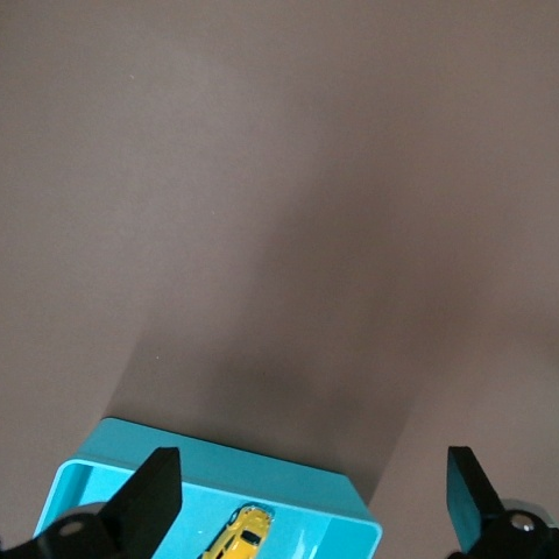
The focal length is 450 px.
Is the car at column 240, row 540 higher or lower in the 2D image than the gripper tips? lower
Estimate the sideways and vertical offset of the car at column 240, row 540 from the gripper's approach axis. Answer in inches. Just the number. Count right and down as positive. (-4.2, 10.1)
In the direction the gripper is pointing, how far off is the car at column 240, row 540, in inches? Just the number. 12.6
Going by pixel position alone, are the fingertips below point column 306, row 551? no
